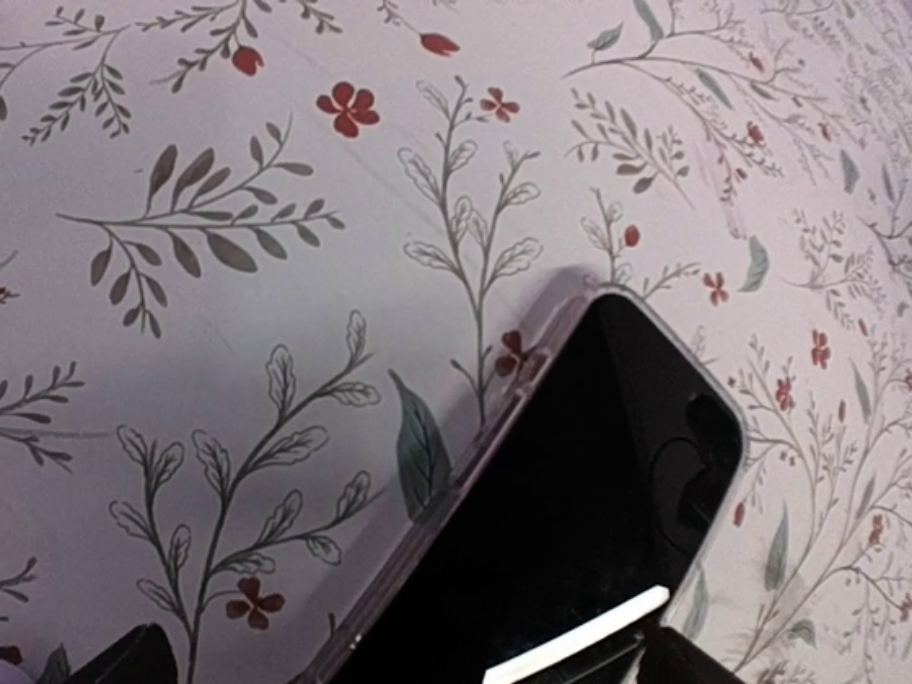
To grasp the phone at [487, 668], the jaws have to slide right.
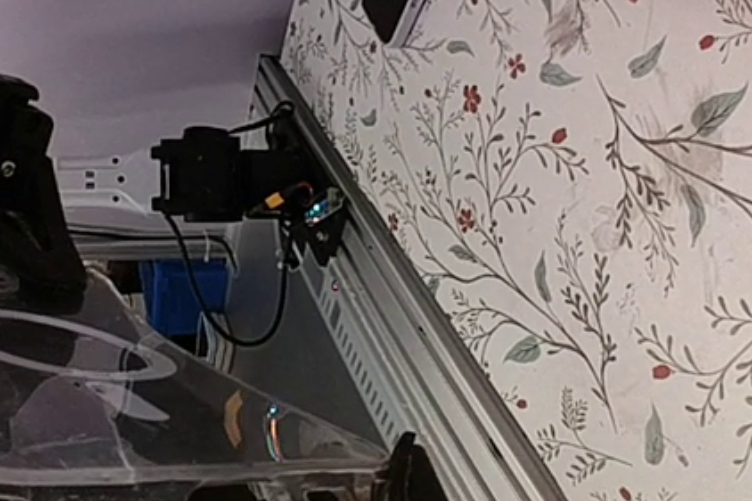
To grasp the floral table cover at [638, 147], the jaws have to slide right.
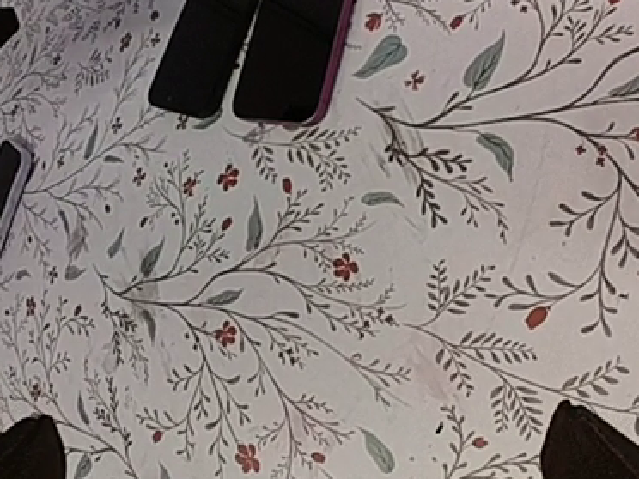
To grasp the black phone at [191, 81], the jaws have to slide left.
